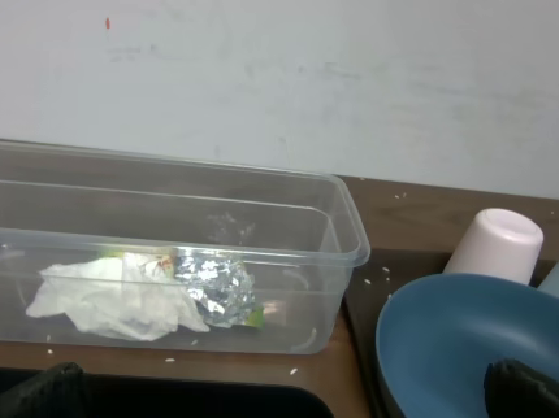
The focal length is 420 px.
Would someone who claims the tissue seen at column 111, row 301 lies right of the image centre be mistaken? Answer: Yes
Suppose a camera move to centre the dark-blue plate seen at column 494, row 351 is too small. Which side of centre will the dark-blue plate seen at column 494, row 351 still be on, right or left? Answer: Right
